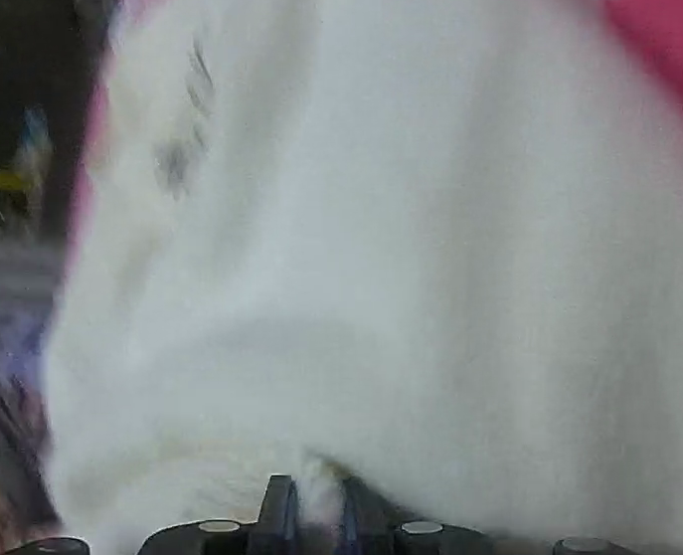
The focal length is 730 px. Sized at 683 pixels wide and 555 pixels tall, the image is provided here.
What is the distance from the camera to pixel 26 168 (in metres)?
2.25

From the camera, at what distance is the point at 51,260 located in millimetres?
1776

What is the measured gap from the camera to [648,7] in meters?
0.16

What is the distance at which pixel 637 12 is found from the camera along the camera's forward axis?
0.524 feet

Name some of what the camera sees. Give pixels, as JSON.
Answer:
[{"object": "cream knit sweater", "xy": [423, 229]}]

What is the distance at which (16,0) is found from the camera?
2.85 metres

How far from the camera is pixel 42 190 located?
215.1 cm
